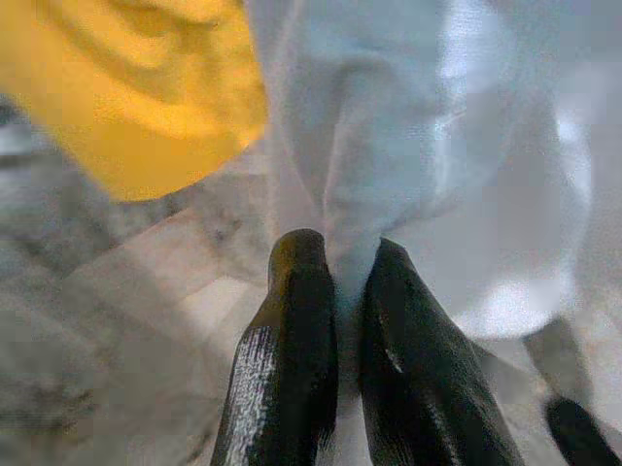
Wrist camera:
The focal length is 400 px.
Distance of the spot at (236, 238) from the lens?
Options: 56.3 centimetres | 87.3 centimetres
87.3 centimetres

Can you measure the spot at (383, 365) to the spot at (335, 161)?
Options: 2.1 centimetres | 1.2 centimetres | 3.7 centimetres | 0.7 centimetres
3.7 centimetres

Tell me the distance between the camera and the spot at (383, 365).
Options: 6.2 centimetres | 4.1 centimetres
6.2 centimetres

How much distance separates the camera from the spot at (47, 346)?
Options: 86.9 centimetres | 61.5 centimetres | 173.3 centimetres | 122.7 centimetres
86.9 centimetres

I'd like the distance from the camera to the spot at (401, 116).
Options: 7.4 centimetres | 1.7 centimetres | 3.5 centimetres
7.4 centimetres

